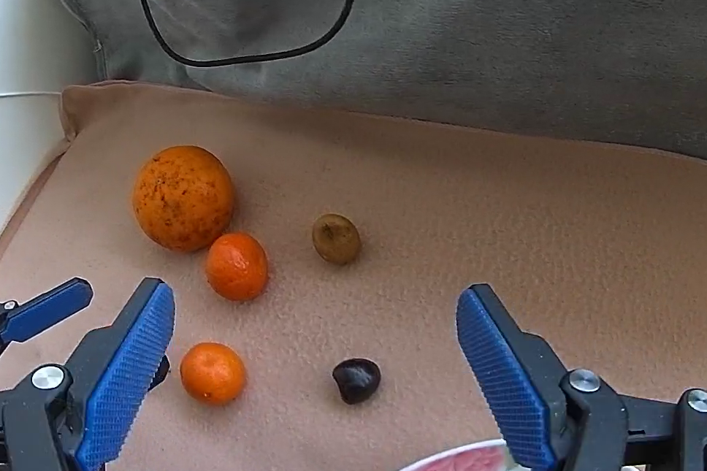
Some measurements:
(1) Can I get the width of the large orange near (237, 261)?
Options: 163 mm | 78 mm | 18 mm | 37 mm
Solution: 37 mm
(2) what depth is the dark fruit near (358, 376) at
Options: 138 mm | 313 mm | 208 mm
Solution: 208 mm
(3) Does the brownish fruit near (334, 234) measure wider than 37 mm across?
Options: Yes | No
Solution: No
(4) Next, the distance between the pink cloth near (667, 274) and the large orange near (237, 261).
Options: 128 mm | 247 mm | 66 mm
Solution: 247 mm
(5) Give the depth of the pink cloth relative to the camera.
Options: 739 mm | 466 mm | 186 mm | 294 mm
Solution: 186 mm
